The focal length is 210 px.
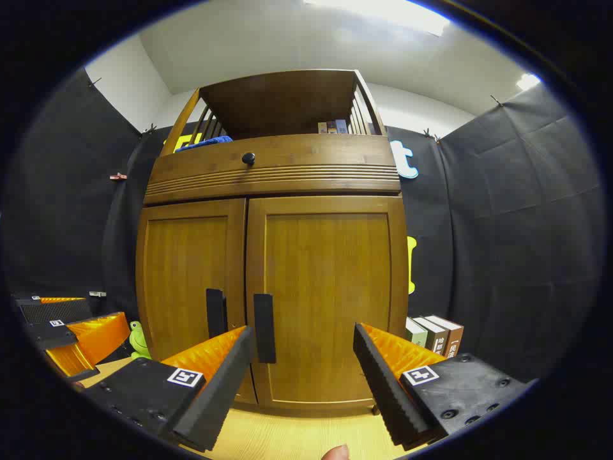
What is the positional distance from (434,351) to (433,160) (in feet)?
3.91

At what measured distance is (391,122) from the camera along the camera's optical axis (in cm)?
127.6

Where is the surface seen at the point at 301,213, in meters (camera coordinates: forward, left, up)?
(0.333, 0.008, 0.032)

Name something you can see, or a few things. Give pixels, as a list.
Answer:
- floor (288, 434)
- white wall (122, 96)
- bright ceiling light (377, 12)

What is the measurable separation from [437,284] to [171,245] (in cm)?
112.8

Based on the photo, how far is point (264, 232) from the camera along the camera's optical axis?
0.33m

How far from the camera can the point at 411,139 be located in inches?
42.37

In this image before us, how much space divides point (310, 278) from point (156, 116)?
79.34 inches

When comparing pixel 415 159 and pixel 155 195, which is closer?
pixel 155 195

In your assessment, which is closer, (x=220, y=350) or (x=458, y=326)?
(x=220, y=350)

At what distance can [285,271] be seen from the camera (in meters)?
0.32

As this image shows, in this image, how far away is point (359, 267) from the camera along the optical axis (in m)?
0.31

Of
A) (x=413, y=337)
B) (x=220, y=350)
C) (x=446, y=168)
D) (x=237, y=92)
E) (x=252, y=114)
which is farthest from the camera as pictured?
(x=446, y=168)

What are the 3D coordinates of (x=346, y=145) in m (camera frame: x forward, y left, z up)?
(0.367, -0.080, 0.190)

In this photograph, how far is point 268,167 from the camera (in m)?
0.36

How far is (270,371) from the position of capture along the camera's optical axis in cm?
27.9

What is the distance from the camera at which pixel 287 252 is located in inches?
12.70

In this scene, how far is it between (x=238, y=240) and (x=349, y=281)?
0.20 m
